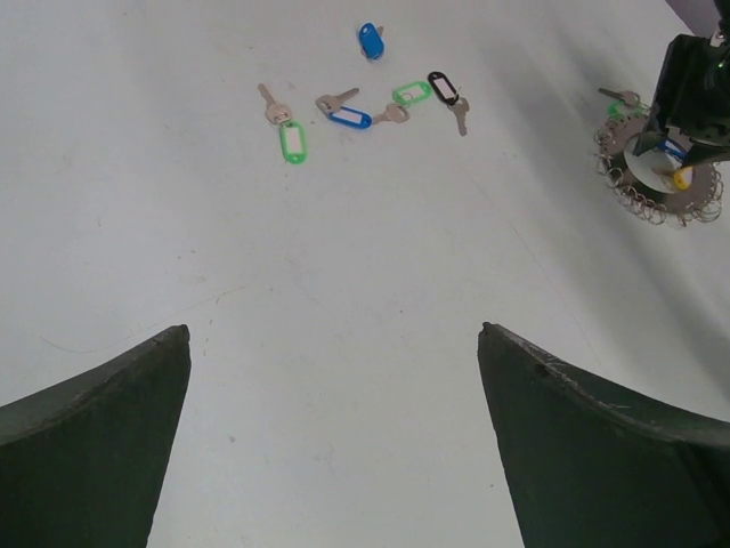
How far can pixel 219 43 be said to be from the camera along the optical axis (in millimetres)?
519

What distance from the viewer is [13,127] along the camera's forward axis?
433 millimetres

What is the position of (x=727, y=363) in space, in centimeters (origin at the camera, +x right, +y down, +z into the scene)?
(36.2, 9.0, 50.6)

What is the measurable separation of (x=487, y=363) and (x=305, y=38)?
0.510m

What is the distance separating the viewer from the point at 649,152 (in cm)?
58.7

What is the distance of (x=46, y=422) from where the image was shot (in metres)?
0.074

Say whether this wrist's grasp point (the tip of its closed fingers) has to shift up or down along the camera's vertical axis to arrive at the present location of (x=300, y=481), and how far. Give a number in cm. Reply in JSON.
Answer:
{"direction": "down", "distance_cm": 14.1}

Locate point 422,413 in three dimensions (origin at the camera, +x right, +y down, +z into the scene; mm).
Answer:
(48, 118, 418)

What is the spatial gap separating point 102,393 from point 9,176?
0.433 meters

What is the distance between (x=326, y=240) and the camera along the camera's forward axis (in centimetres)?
46.0

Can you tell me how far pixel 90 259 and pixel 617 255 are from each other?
1.685 feet

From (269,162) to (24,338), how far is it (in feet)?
0.852

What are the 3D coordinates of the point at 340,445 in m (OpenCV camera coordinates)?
(-0.020, 0.138, 0.394)

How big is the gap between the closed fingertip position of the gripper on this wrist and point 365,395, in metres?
0.278

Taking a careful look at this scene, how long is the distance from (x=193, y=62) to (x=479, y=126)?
0.316m

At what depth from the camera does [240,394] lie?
39.1 cm

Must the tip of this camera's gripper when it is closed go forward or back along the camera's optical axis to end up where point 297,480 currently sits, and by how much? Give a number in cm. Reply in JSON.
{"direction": "forward", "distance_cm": 22.8}

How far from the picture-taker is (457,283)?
1.551ft

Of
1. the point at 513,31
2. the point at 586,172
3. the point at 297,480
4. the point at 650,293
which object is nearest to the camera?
the point at 297,480

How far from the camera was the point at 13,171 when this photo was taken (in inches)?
16.44

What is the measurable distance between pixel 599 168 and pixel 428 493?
40.4 cm

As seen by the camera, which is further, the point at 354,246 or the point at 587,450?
the point at 354,246

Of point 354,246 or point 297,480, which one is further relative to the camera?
point 354,246

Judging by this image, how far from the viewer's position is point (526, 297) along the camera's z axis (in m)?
0.483

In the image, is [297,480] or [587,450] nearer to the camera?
[587,450]

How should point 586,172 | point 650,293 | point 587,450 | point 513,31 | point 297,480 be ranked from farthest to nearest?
point 513,31, point 586,172, point 650,293, point 297,480, point 587,450

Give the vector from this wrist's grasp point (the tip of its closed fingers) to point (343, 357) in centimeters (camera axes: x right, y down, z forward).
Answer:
(-0.9, 5.3, 27.2)
